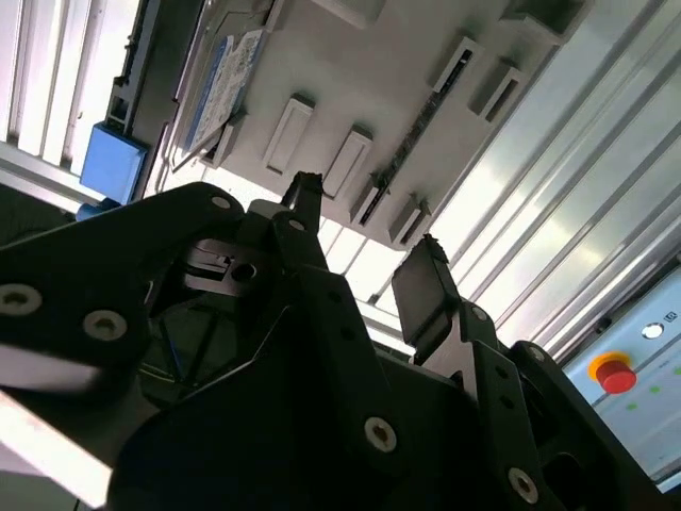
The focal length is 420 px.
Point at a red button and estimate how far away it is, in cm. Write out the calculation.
Position in the image: (615, 377)
Edge pixels: (602, 364), (628, 390)
Apparent size = sqrt((628 - 602)^2 + (390 - 364)^2) = 37 px
True size: about 3.1 cm
Distance = focal length * true size / apparent size = 420 * 3.1 / 37 = 35.2 cm
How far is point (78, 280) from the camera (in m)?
0.067
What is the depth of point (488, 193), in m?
0.336
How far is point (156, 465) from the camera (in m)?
0.054
